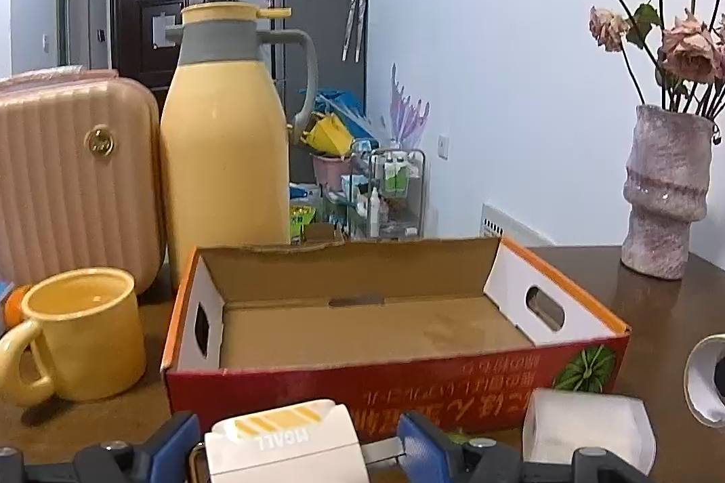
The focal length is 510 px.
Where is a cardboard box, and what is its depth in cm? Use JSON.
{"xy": [446, 329], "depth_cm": 47.2}
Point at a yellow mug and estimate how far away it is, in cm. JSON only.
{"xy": [82, 332], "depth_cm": 34.5}
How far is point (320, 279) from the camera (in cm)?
51.2
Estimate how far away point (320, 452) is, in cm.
12.9
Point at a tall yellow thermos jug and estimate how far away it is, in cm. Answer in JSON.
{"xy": [225, 137], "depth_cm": 47.4}
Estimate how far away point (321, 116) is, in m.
2.655
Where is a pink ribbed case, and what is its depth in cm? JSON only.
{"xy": [3, 188], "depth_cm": 44.3}
